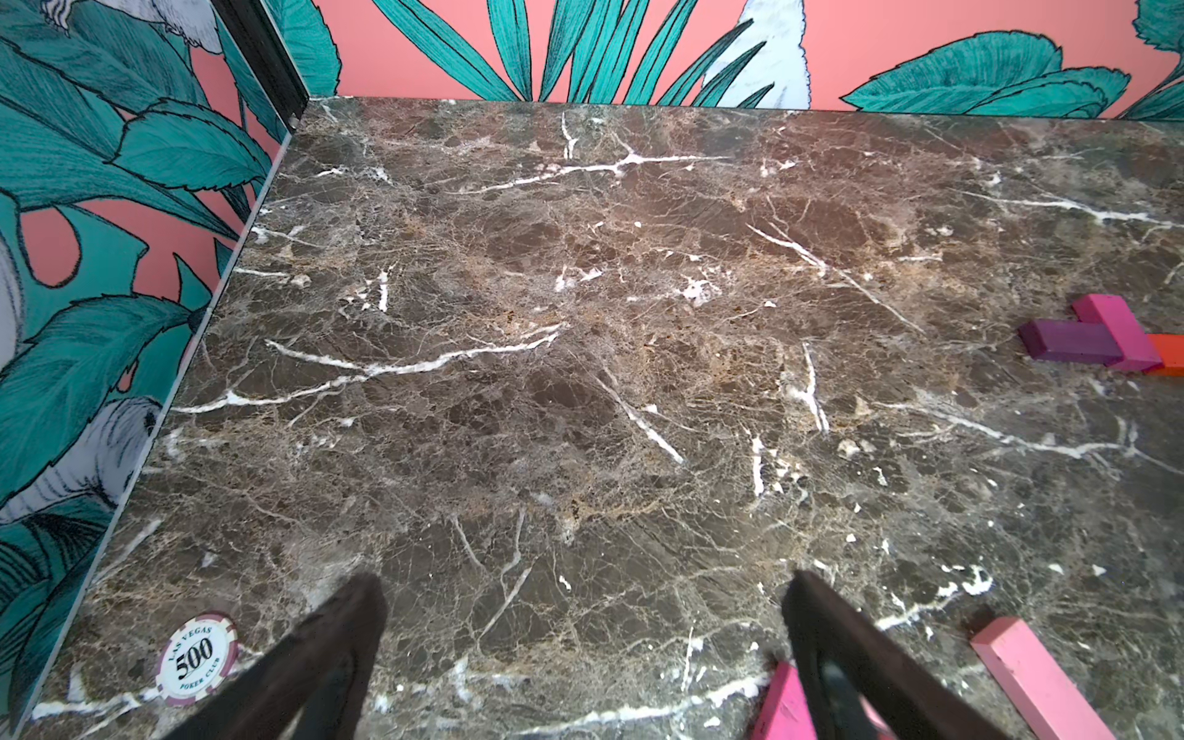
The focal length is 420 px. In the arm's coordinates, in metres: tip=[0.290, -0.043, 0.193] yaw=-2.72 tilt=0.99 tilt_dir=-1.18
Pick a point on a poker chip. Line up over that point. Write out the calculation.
Poker chip: at (195, 651)
Going straight down, the gripper lands at: (567, 606)
Offset right in the image ≈ -0.209 m
Offset up in the image ≈ -0.020 m
Image right, in the arm's axes = (cos(yaw), sin(yaw)) = (cos(-2.72), sin(-2.72)) = (-0.912, -0.409)
Image up, in the arm's axes = (-sin(yaw), cos(yaw)) = (0.409, -0.912)
Move = offset right * image right + offset up * image up = -0.209 * (-0.912, -0.409) + (-0.020) * (0.409, -0.912) = (0.182, 0.104) m
Target = tip + move = (0.290, -0.043) + (0.182, 0.104) = (0.472, 0.061) m
Distance to move = sqrt(0.182^2 + 0.104^2) = 0.210 m
Lined up to begin with (within 0.02 m)? 0.210 >= 0.02, so no
